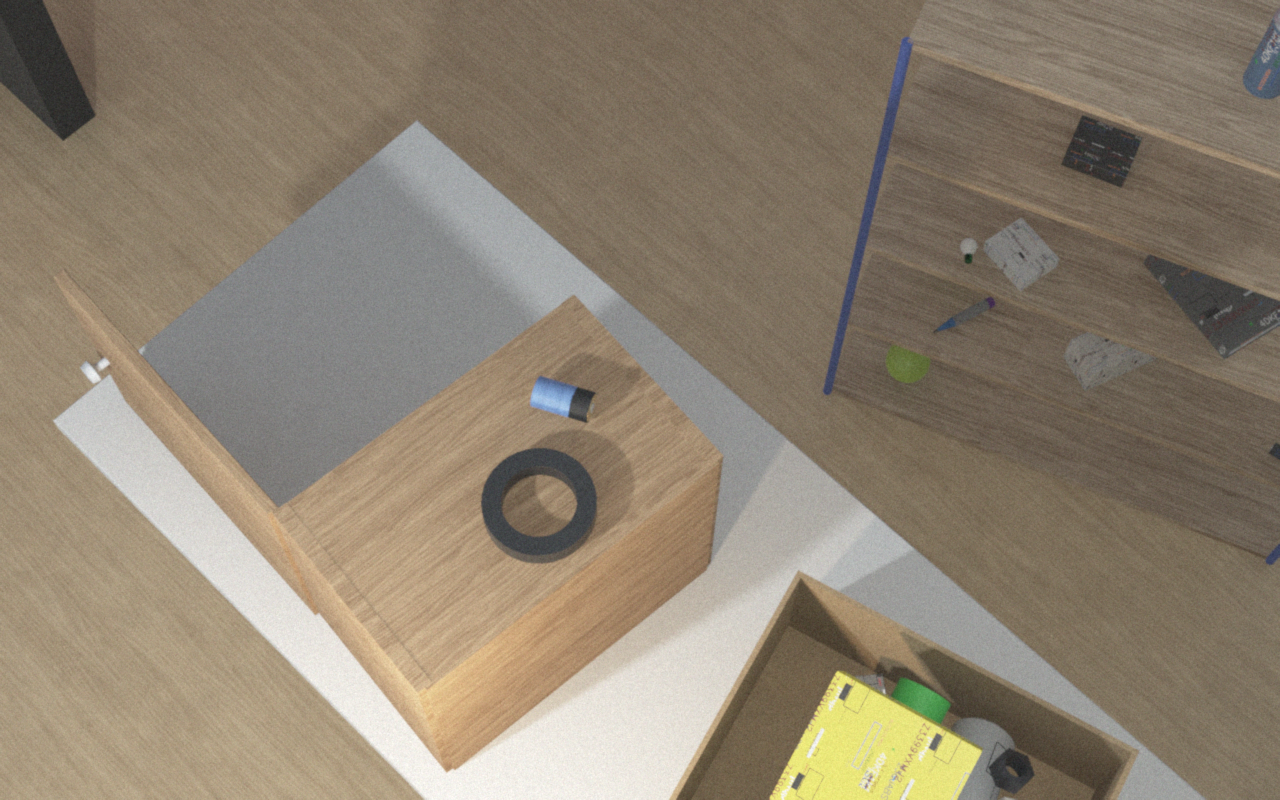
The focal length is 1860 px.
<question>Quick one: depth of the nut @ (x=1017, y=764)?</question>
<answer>~6.5 feet</answer>
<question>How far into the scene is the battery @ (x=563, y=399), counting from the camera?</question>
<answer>~6.2 feet</answer>
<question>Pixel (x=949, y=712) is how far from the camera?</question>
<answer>~7.0 feet</answer>
